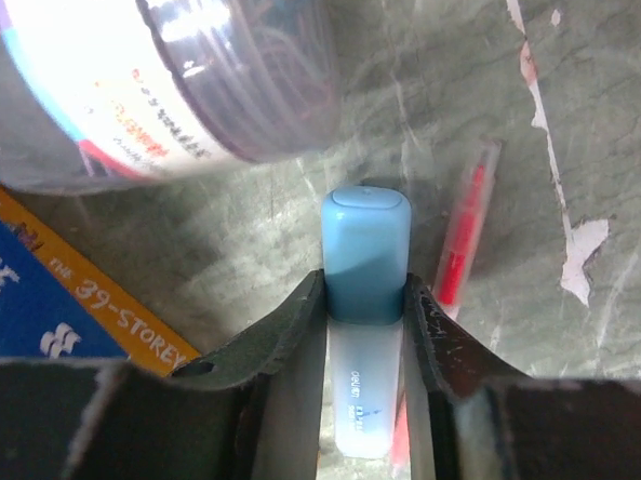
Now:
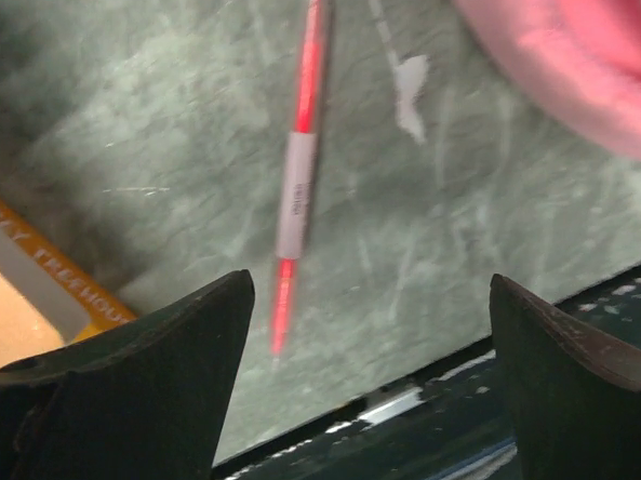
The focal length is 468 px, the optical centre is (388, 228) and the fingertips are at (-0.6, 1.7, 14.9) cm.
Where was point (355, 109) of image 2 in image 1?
[510, 269]
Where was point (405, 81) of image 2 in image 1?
[577, 245]
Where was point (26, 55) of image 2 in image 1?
[181, 213]
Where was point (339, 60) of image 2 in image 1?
[499, 223]
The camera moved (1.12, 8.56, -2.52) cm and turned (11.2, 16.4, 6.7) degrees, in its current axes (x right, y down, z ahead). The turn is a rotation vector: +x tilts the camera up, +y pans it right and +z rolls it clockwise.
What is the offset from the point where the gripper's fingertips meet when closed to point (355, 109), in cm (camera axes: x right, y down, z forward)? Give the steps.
Same point in image 1: (510, 269)
Lens distortion: small
With the camera's turn undone = (510, 269) rotated by (-11.2, -16.4, -6.7) degrees = (384, 354)
Disparity in y = 354 - 109 = 245 px
Pixels from centre = 354 - 228 = 126 px
Depth = (focal length · move down - pixels from centre · move ahead) / disparity = (468 · 8.56 - 126 · (-2.52)) / 245 = (4006.08 - (-317.52)) / 245 = 4323.6 / 245 = 17.6 cm
Right of the camera = (x - centre x) · depth / focal length = (355 - 388) · 17.6 / 468 = -1.2 cm
Down from the camera = (y - centre y) · depth / focal length = (109 - 228) · 17.6 / 468 = -4.5 cm
From the fingertips = (right, down, depth) - fingertips = (-1.2, -4.5, 17.6) - (-0.6, 1.7, 14.9) = (-0.6, -6.2, 2.7) cm
Would closing now pinch that exact spot? no
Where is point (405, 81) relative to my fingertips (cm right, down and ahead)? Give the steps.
Same point in image 1: (577, 245)
Lens distortion: small
With the camera's turn undone = (577, 245) rotated by (-11.2, -16.4, -6.7) degrees = (442, 321)
Disparity in y = 321 - 81 = 240 px
Pixels from centre = 321 - 228 = 93 px
Depth = (focal length · move down - pixels from centre · move ahead) / disparity = (468 · 8.56 - 93 · (-2.52)) / 240 = (4006.08 - (-234.36)) / 240 = 4240.44 / 240 = 17.7 cm
Right of the camera = (x - centre x) · depth / focal length = (405 - 388) · 17.7 / 468 = 0.6 cm
Down from the camera = (y - centre y) · depth / focal length = (81 - 228) · 17.7 / 468 = -5.6 cm
From the fingertips = (right, down, depth) - fingertips = (0.6, -5.6, 17.7) - (-0.6, 1.7, 14.9) = (1.2, -7.3, 2.8) cm
Would closing now pinch that exact spot? no
